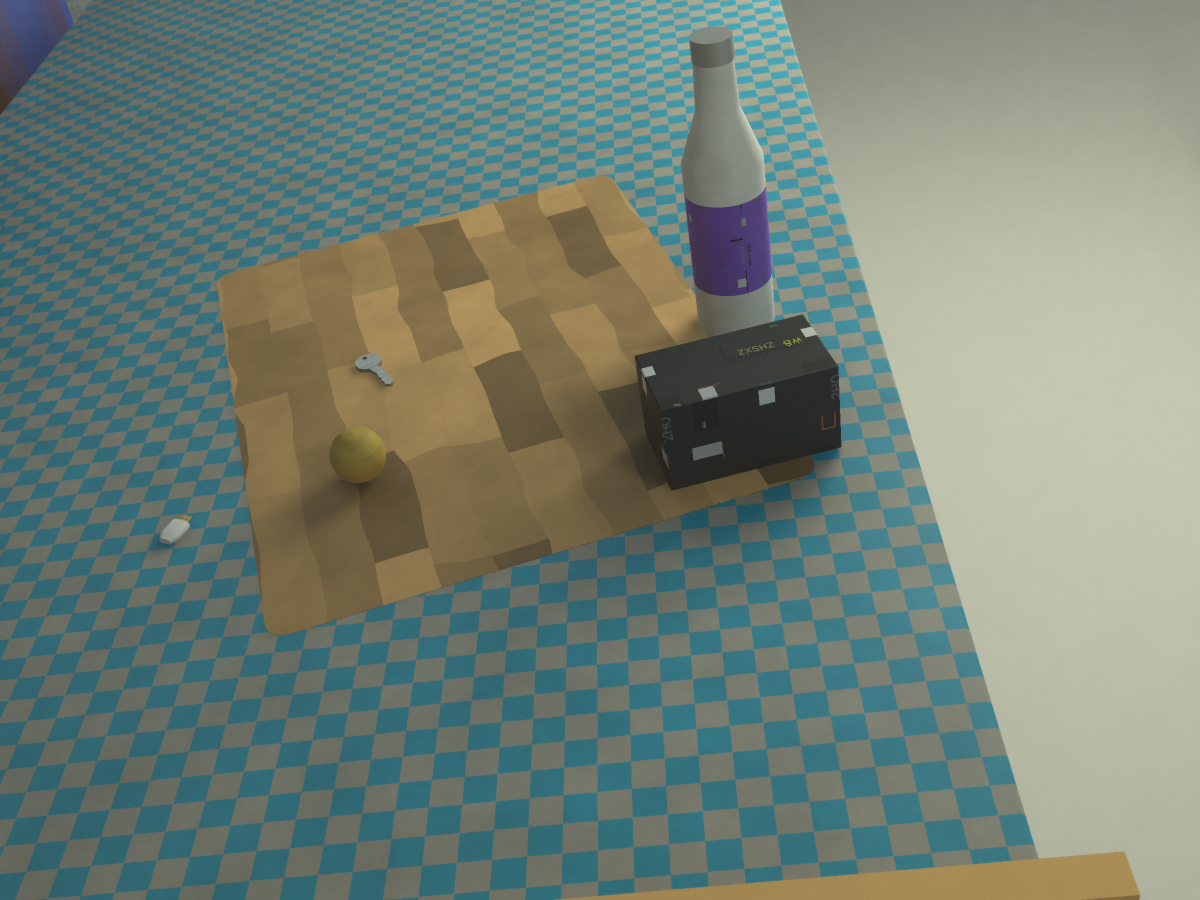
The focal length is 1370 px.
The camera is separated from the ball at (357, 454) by 950 mm.
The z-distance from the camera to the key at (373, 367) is 1088 mm.
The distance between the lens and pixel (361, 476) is 958 mm.
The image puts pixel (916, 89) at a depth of 2917 mm.
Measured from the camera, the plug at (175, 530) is 952 mm away.
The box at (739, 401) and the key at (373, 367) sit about 337 mm from each other.
